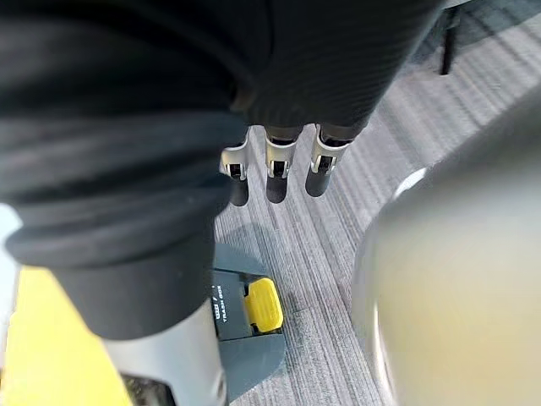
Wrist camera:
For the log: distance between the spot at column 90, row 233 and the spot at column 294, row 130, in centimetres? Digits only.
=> 9.0
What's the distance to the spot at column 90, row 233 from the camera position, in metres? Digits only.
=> 0.046
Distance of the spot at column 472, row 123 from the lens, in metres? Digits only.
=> 0.554
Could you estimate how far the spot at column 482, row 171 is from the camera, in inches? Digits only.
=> 4.6
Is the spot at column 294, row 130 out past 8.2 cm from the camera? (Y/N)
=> Y.
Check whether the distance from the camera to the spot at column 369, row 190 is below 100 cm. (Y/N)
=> Y.
